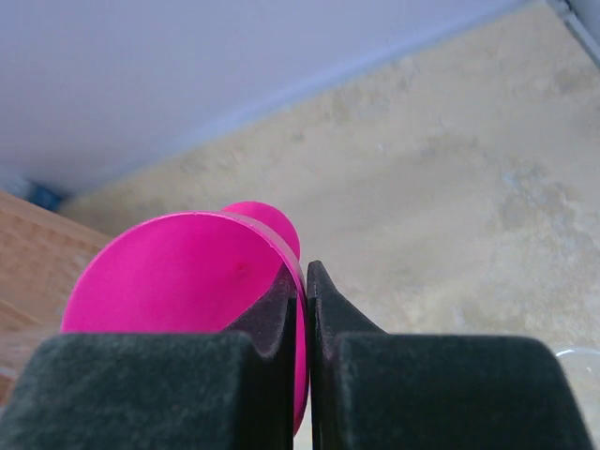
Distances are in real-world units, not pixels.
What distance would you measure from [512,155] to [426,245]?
6.24 inches

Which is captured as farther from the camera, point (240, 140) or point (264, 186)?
point (240, 140)

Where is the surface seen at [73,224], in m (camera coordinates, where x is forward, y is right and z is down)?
(0.464, -0.296, -0.007)

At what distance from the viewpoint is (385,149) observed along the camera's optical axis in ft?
1.722

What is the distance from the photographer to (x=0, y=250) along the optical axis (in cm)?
39.0

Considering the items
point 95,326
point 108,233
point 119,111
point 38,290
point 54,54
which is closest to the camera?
point 95,326

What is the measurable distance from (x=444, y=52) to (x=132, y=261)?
566 mm

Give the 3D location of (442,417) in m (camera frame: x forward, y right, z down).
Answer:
(0.030, 0.011, 0.016)

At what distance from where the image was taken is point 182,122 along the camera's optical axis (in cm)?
64.7

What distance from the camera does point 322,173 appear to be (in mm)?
546

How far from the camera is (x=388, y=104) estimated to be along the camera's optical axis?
1.807 ft

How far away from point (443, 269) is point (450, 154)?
15.9 centimetres

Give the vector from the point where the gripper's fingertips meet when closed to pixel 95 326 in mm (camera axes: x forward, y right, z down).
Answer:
(-11, -79, 21)

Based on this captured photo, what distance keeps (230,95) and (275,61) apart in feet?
0.315

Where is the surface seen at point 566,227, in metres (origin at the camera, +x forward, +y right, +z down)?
(0.410, 0.293, -0.003)

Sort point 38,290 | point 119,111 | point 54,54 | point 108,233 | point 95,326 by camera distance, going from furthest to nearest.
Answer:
point 108,233, point 119,111, point 54,54, point 38,290, point 95,326

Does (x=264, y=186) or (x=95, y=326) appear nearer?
(x=95, y=326)

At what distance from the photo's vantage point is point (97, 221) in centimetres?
67.8

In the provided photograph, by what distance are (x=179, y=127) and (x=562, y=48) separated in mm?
598

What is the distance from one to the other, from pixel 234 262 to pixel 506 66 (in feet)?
1.704

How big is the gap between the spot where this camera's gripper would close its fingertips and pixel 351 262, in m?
0.339

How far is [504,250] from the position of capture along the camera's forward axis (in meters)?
0.423

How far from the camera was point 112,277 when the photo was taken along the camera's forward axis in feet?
0.469

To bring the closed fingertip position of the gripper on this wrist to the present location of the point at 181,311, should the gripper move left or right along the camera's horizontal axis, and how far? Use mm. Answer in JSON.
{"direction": "left", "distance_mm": 54}

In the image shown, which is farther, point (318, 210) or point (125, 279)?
point (318, 210)

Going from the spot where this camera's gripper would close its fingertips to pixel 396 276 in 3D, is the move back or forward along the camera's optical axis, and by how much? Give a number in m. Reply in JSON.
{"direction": "forward", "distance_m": 0.306}

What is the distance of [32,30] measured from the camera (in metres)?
0.465
